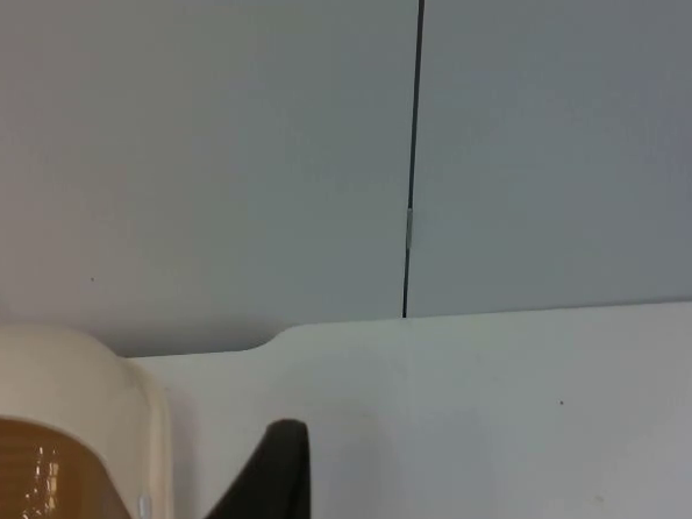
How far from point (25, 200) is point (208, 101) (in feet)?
0.606

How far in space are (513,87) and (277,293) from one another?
293 mm

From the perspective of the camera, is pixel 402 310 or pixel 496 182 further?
pixel 402 310

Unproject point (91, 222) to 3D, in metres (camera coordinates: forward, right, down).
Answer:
(0.611, -0.219, -0.031)

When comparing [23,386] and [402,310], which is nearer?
[23,386]

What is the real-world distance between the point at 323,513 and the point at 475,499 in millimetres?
125

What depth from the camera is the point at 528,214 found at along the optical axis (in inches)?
25.20

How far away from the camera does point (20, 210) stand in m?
0.596

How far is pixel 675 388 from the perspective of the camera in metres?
0.661

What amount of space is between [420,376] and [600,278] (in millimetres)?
206

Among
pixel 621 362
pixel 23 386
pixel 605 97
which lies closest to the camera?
pixel 23 386

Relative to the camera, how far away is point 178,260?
2.131ft

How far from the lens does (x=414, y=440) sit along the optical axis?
2.051 ft

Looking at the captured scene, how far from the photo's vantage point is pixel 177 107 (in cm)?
53.7

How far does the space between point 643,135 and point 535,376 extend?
0.238 m

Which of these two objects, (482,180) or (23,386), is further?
(482,180)

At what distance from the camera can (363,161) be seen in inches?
22.99

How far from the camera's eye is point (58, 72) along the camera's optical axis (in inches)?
20.08

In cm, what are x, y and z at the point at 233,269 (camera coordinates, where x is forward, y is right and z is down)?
(66.3, -10.6, 0.9)

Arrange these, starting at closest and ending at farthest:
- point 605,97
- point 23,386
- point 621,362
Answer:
1. point 23,386
2. point 605,97
3. point 621,362

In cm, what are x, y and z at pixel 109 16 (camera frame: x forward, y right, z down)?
(48.4, -15.9, -16.3)

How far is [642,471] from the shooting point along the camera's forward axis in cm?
59.7

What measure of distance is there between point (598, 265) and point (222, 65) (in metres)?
0.407
